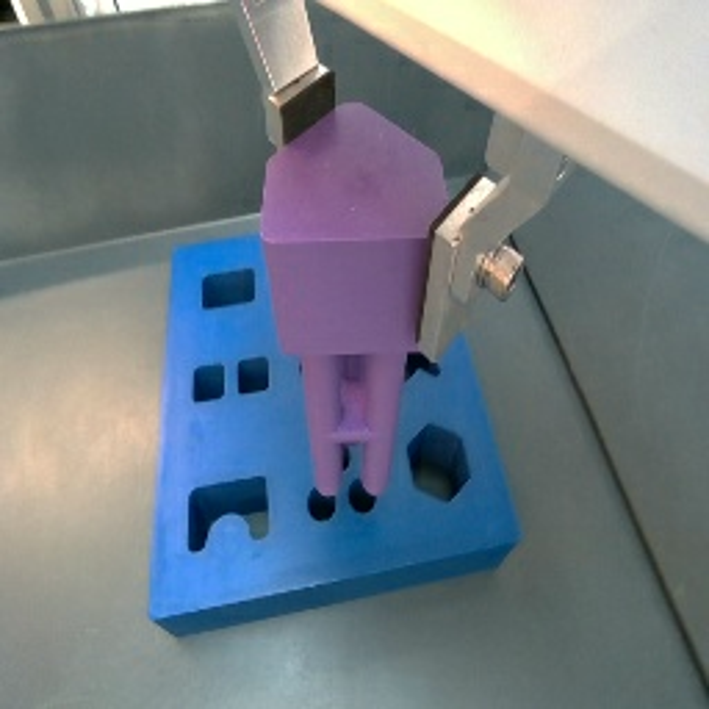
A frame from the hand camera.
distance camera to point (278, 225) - 11.6cm
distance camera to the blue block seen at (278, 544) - 26.6cm
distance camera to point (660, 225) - 33.2cm
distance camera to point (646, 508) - 31.3cm
